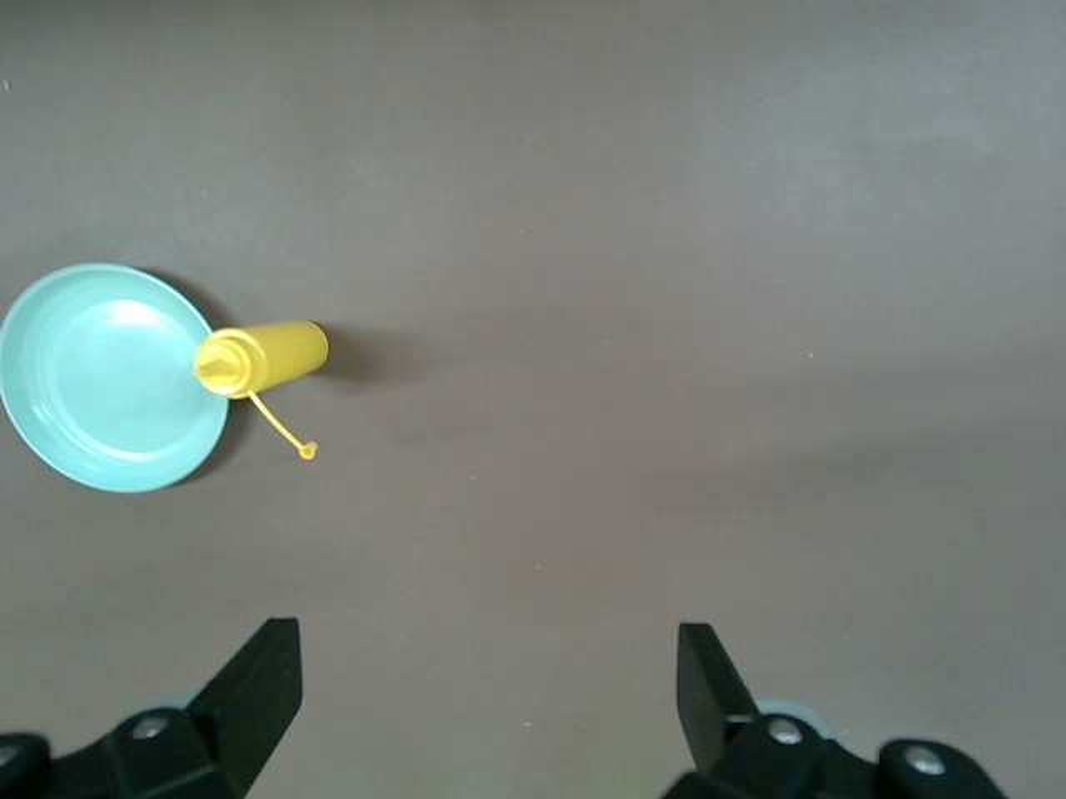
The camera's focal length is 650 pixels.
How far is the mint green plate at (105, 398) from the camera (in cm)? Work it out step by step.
Real span ≈ 20.2 cm
Edges: (80, 264), (137, 492)
Span in pixels = √((137 − 80)² + (492 − 264)²) = 235 px
Distance from the camera = focal length × real span / span in pixels = 650 × 20.2 / 235 = 55.9 cm
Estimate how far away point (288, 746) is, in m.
0.648
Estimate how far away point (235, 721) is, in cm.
11.8
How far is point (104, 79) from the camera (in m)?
0.529
